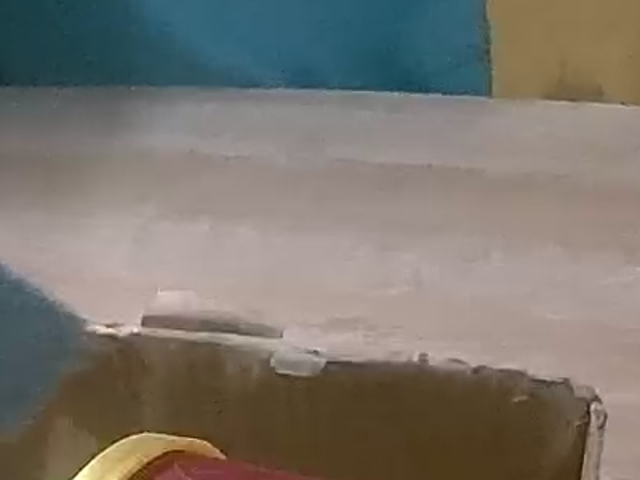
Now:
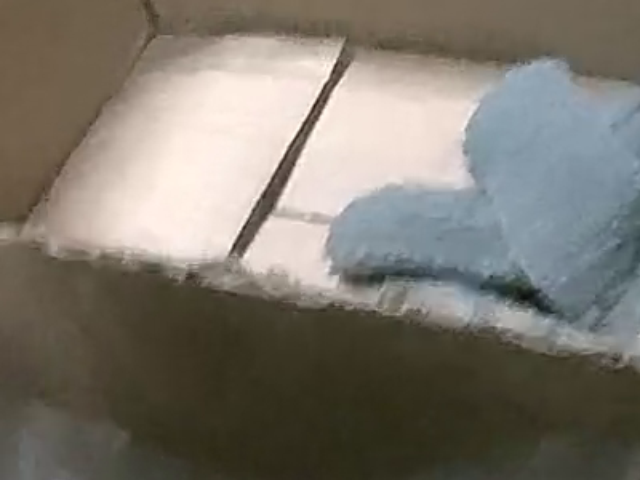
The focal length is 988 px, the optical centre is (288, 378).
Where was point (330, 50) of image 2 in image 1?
out of view
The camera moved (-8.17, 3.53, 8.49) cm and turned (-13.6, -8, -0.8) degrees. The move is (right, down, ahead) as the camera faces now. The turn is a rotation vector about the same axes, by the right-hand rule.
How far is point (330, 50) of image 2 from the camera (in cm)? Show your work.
Same point in image 1: out of view, so can't triangulate
Depth ~ 22.4 cm
